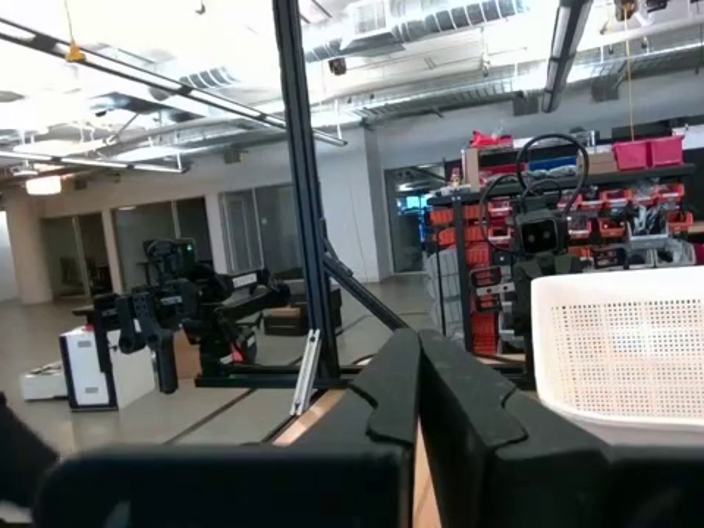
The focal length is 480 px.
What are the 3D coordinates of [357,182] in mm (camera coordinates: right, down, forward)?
(59, -850, 4973)

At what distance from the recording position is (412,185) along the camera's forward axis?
4898 millimetres

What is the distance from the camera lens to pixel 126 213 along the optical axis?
5.139m

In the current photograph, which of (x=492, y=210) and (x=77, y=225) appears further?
(x=77, y=225)

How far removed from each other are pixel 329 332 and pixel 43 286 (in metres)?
5.447

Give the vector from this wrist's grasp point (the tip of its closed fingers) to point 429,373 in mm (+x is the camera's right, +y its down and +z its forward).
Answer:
(-1, 0, -25)

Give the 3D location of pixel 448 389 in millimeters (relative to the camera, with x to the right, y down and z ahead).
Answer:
(15, 19, 73)

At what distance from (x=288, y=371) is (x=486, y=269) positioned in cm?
182.3

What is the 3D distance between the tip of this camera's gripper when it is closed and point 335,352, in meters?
0.738

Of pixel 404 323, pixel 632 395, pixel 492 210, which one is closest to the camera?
pixel 632 395

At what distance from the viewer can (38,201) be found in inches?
204.30

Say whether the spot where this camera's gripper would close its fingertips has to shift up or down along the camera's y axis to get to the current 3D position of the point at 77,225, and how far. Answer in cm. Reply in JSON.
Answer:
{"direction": "up", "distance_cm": 43.6}

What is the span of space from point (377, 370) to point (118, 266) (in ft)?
18.402

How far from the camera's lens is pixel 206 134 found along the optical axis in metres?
5.036

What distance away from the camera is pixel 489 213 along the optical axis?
2.475 meters

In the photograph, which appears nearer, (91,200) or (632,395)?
(632,395)

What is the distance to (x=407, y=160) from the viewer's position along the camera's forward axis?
4897 mm

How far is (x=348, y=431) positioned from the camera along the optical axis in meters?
0.061

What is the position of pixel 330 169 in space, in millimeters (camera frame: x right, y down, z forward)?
(-218, -993, 5004)

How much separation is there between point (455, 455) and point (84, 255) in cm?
583.4

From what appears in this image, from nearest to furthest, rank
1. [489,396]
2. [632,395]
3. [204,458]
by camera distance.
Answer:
[204,458]
[489,396]
[632,395]

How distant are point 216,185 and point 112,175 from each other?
3.748ft

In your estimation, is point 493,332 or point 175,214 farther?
point 175,214

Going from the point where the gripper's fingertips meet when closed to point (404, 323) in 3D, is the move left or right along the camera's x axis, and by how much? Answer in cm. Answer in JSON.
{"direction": "right", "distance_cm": 7.2}

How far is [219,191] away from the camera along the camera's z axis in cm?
508.8

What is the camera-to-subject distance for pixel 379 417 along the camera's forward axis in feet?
0.209

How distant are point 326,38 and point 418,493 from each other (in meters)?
3.654
